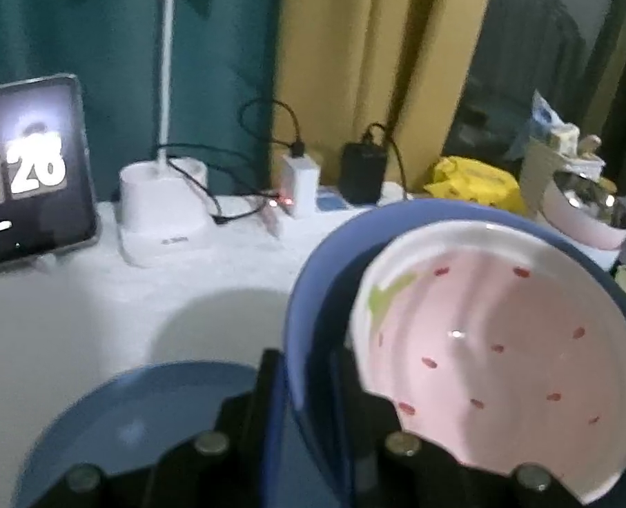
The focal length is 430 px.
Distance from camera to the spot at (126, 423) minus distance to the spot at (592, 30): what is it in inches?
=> -30.4
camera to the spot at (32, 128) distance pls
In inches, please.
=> 13.3
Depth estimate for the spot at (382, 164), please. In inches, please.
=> 18.6
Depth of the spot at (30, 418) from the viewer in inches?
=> 9.0
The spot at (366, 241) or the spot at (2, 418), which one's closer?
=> spot at (366, 241)
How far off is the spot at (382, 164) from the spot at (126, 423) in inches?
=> 14.7
